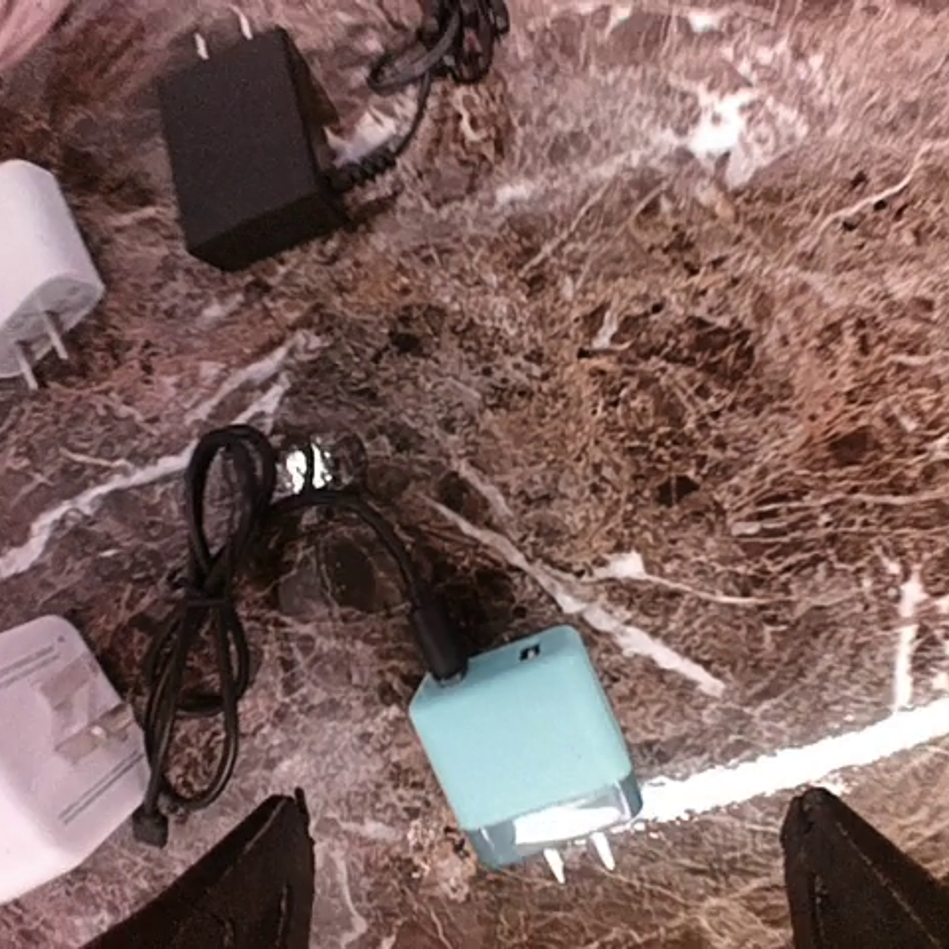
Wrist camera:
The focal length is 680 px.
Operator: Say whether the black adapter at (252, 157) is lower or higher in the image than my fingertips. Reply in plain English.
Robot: The black adapter at (252, 157) is higher in the image.
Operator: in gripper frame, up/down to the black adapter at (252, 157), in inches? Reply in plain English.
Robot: Seen from the wrist camera, the black adapter at (252, 157) sits off the gripper axis vertically, at 3.9in up.
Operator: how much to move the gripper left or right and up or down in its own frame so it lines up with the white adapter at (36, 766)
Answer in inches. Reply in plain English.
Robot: In gripper coordinates, pointing the fingers straight at the white adapter at (36, 766) calls for a shift of 4.6in to the left and 0.8in down.
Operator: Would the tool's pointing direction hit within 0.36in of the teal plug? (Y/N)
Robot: N
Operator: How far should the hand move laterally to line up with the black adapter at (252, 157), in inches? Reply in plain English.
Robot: Compared with the fingertips, the black adapter at (252, 157) sits off to the side by 2.6in to the left.
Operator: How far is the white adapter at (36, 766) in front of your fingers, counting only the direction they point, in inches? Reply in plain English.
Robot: Along the tool axis, the white adapter at (36, 766) sits beyond the tool tip by 0.6in.
